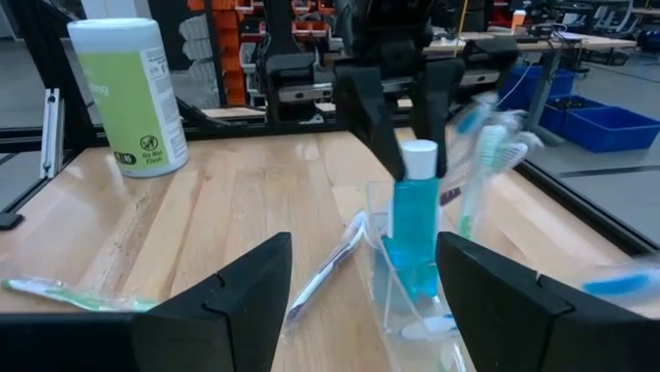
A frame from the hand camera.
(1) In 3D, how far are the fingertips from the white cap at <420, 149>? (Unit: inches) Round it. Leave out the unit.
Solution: 5
